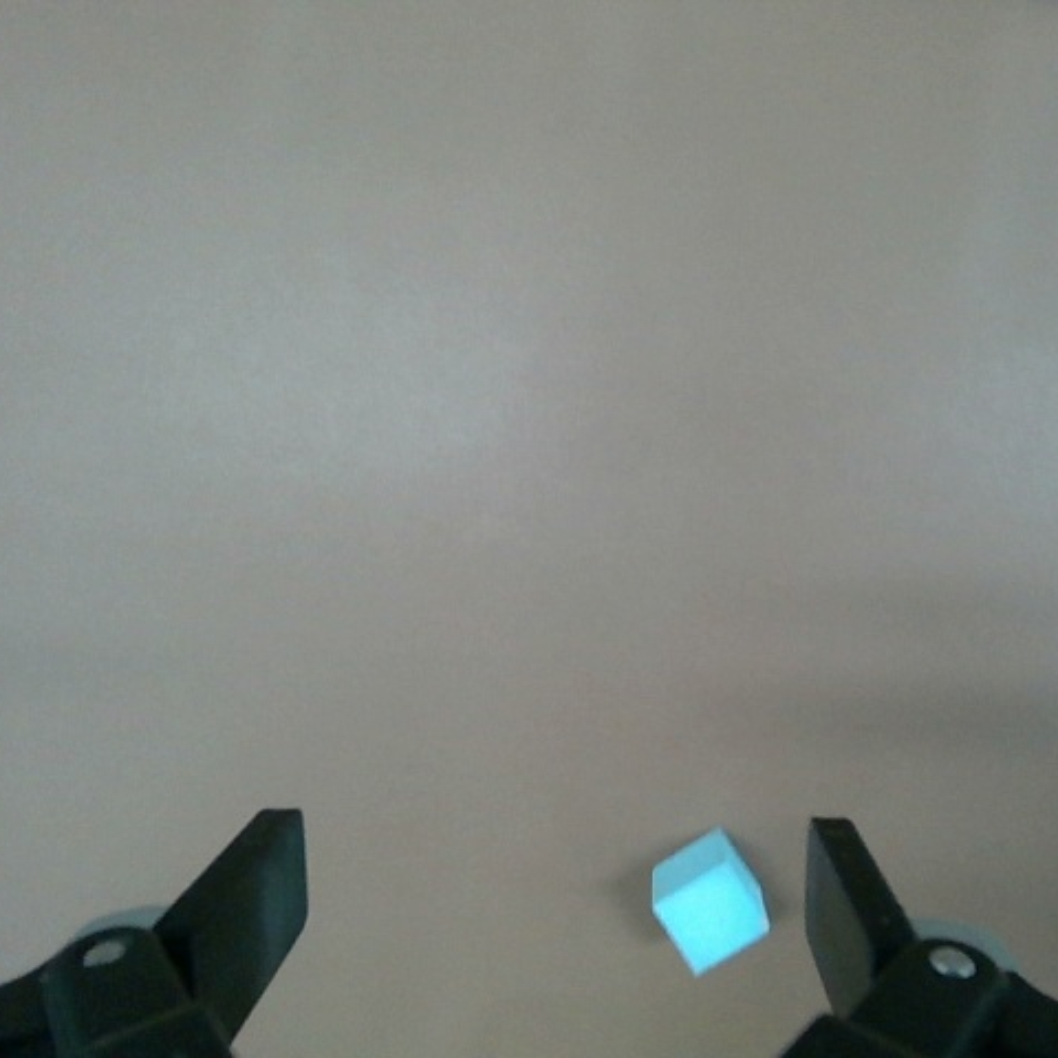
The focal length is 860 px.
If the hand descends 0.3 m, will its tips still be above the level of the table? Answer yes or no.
yes
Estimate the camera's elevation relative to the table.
0.628 m
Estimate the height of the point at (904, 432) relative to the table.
0.000 m
